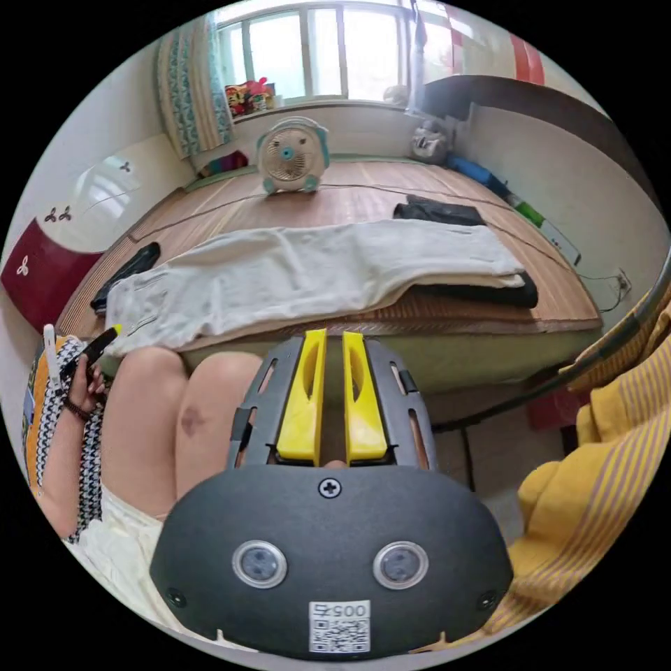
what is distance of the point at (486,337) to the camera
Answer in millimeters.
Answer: 341
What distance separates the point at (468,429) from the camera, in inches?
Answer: 29.0
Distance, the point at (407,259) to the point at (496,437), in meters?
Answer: 0.969
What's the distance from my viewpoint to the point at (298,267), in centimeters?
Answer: 42.6
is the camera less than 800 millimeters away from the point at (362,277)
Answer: Yep.
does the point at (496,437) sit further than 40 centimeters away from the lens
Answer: Yep.
